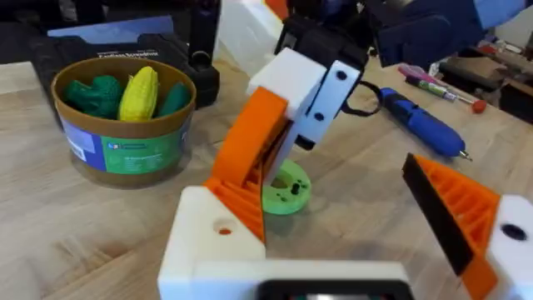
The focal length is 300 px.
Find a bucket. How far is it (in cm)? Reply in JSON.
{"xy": [128, 152], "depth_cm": 29.8}
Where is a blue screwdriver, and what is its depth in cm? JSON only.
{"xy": [437, 134], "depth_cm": 53.2}
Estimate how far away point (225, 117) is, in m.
0.487
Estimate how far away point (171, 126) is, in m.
0.304
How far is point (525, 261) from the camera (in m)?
0.100
